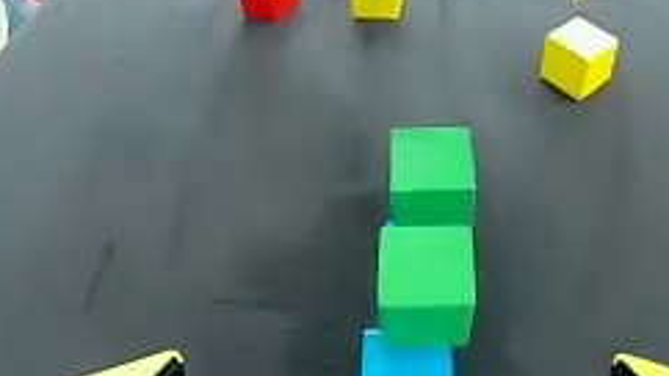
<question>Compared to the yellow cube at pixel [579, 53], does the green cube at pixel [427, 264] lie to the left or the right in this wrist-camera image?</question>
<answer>Left.</answer>
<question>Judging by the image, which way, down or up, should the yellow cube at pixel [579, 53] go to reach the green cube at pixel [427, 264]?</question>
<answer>Down.</answer>
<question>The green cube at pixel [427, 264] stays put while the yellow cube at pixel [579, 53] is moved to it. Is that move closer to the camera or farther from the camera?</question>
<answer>Closer.</answer>
